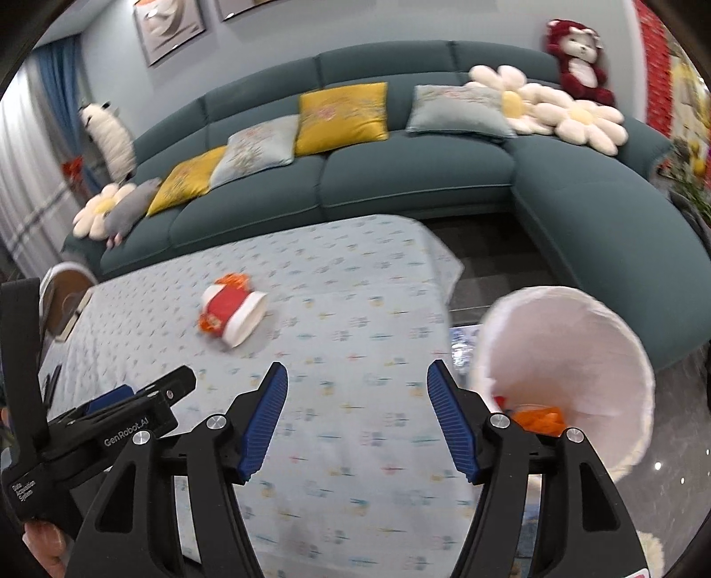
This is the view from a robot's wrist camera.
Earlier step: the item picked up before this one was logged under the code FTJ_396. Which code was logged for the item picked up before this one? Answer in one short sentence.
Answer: The item was logged under the code FTJ_396.
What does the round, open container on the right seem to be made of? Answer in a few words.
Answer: Pale plastic, possibly a liner
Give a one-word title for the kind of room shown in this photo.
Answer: Lounge
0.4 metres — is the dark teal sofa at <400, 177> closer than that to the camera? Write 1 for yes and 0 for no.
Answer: 0
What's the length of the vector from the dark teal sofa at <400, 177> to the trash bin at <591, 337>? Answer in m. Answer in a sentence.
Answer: distance from the dark teal sofa at <400, 177> to the trash bin at <591, 337> is roughly 0.739 metres
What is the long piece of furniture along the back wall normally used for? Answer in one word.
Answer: Sitting
